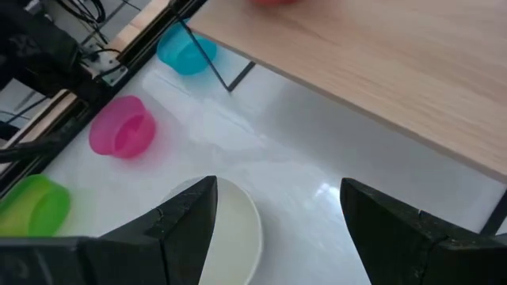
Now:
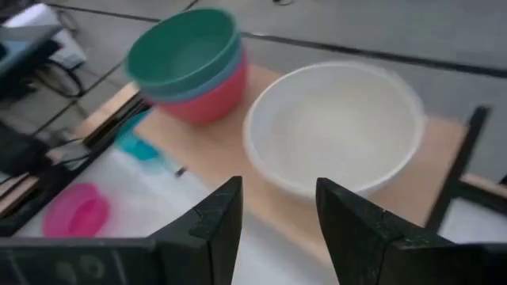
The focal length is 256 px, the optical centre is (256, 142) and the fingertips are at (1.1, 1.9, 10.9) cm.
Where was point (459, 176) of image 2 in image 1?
out of view
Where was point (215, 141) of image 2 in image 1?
[291, 26]
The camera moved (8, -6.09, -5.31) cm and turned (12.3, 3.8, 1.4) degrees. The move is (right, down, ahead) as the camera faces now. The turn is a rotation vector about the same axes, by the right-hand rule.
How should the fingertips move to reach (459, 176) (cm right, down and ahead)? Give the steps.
Same point in image 1: out of view, so can't triangulate
Depth ~ 21.0 cm
Right of the camera ~ 16.9 cm
Down from the camera ~ 2.8 cm
From the fingertips = (right, down, depth) - fingertips = (16.9, 2.8, 21.0) - (1.1, 1.9, 10.9) = (15.8, 0.9, 10.1) cm
Would closing now pinch that exact spot? no
